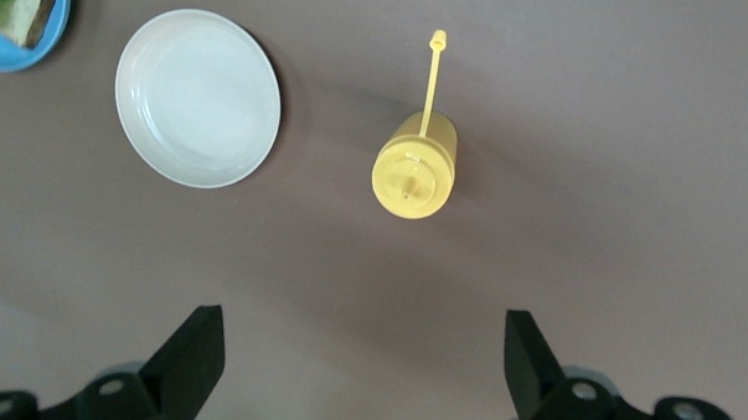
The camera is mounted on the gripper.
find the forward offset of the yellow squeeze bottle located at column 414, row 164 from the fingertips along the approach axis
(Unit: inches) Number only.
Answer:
7.6
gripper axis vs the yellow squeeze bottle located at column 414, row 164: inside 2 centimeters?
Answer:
No
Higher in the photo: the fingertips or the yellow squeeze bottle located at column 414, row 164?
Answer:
The yellow squeeze bottle located at column 414, row 164
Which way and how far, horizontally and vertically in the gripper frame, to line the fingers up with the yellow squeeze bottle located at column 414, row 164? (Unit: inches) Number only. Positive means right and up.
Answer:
[0.9, 1.0]
